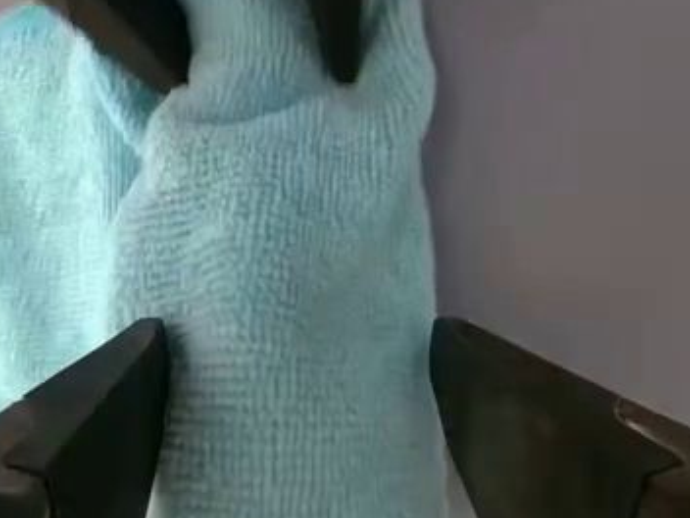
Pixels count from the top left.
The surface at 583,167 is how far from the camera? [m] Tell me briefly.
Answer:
Depth: 0.131 metres.
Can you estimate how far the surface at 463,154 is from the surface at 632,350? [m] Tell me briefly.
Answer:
It's about 0.049 metres.
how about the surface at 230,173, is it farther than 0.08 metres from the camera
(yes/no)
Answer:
Yes
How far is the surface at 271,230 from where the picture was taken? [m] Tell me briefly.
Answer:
About 0.109 metres from the camera.
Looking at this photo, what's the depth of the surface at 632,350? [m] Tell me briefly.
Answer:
Roughly 0.129 metres.
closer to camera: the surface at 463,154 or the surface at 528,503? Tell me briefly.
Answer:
Should be the surface at 528,503.
